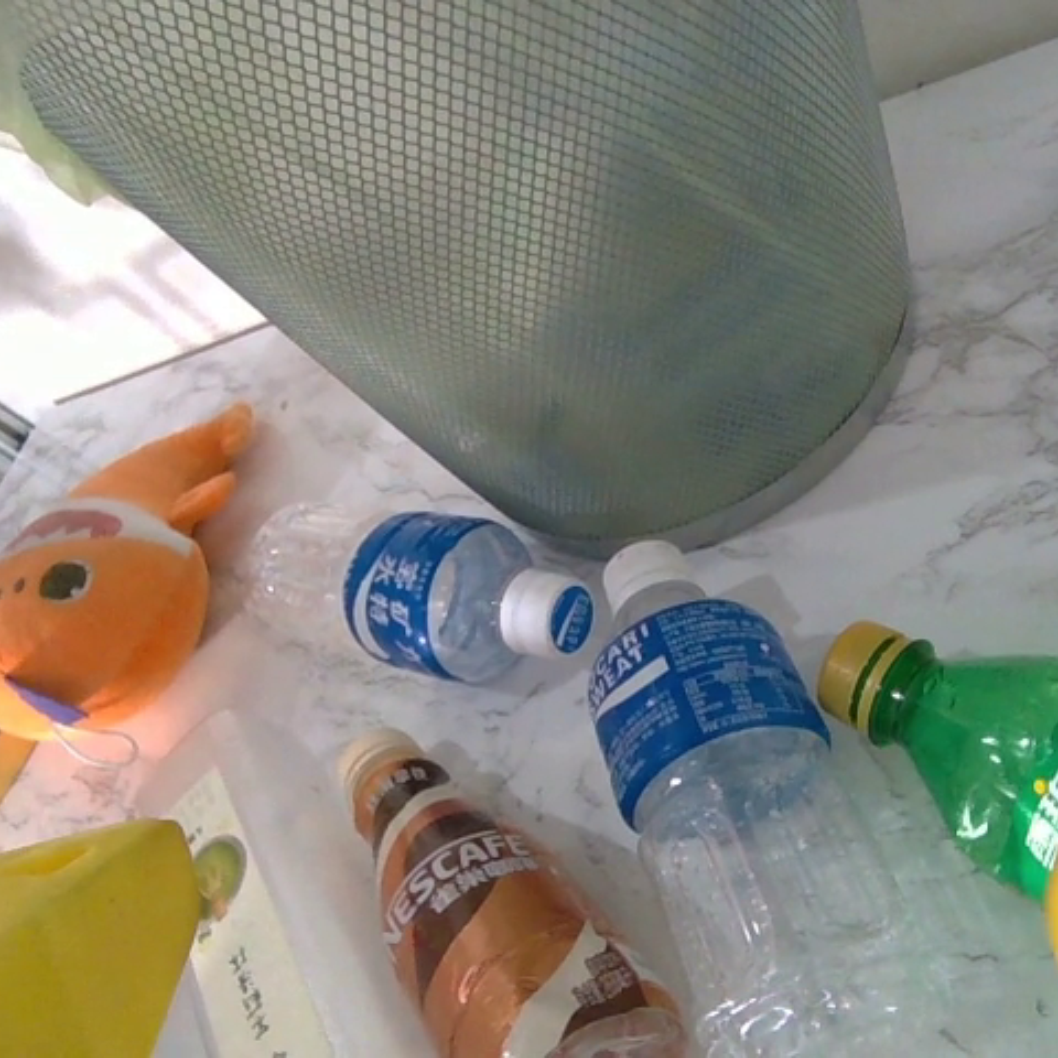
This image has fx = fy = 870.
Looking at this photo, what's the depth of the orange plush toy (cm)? 38 cm
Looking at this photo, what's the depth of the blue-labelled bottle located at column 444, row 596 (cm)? 31 cm
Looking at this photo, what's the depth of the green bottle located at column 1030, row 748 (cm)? 19 cm
